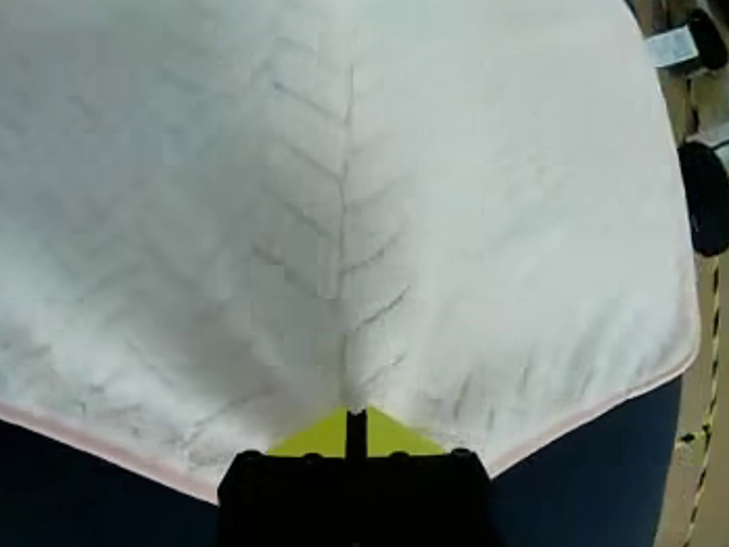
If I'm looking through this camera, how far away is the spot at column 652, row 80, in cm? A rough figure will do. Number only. 29
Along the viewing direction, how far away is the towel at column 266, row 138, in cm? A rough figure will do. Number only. 21
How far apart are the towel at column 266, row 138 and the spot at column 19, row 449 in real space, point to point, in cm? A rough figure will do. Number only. 21
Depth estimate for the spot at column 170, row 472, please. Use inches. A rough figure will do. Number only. 7
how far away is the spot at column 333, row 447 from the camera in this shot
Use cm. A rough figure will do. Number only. 10
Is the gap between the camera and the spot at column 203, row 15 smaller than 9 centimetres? no
